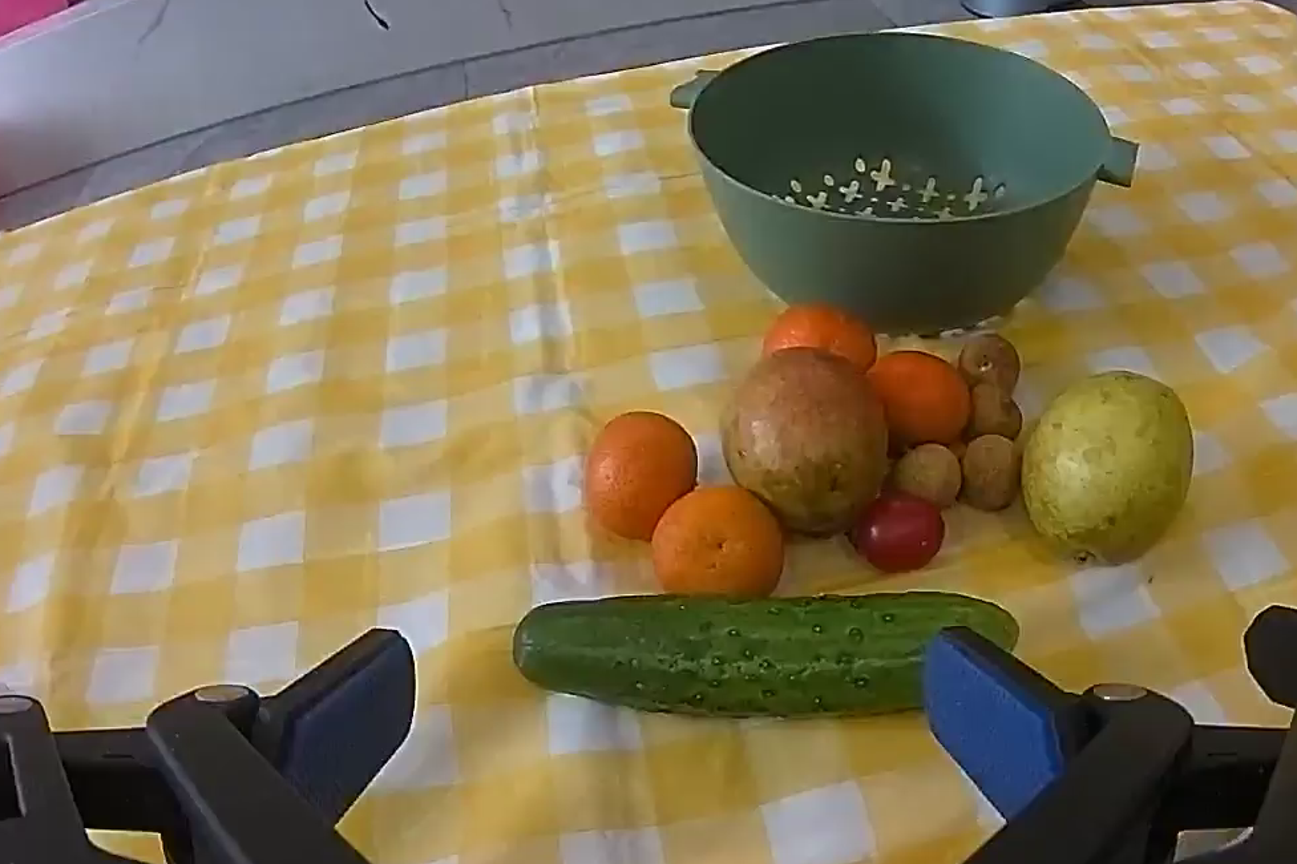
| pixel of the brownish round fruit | <807, 441> |
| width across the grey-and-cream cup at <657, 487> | Not visible. |
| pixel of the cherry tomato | <900, 532> |
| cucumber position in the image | <744, 654> |
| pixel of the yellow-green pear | <1106, 465> |
